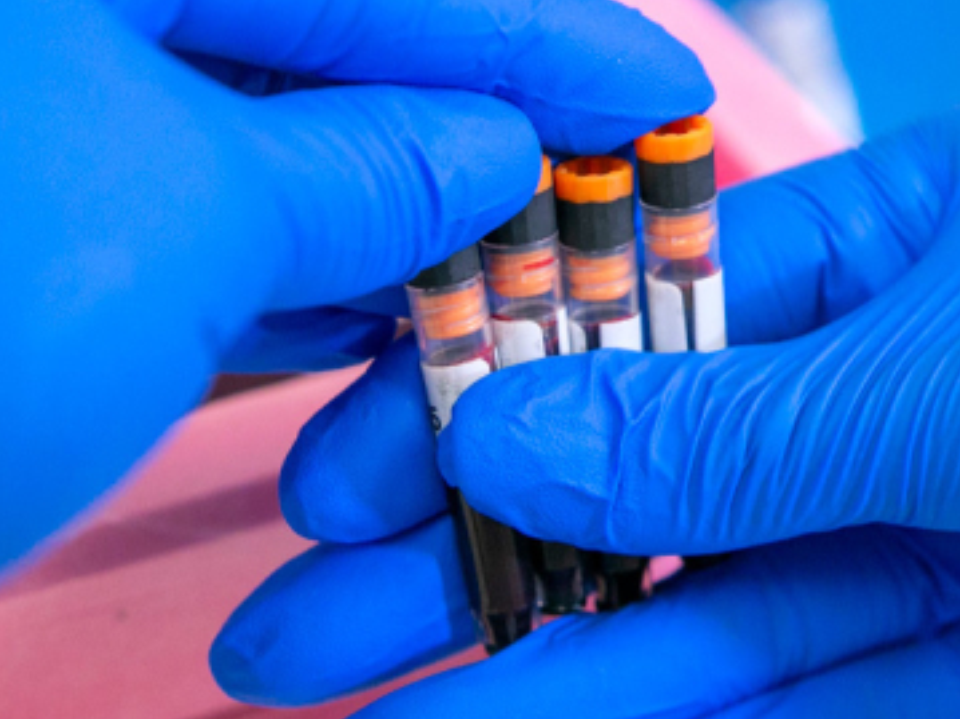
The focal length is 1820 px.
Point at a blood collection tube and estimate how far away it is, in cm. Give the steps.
Pixel: (530, 343)
Endpoints: (541, 161), (557, 610)
Span in the image = √((557 - 541)² + (610 - 161)²) = 449 px
Real span ≈ 6.3 cm
Distance from the camera = focal length · real span / span in the image = 1820 · 6.3 / 449 = 25.5 cm
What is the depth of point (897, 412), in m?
0.24
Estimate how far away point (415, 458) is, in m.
0.26
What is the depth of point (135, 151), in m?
0.21
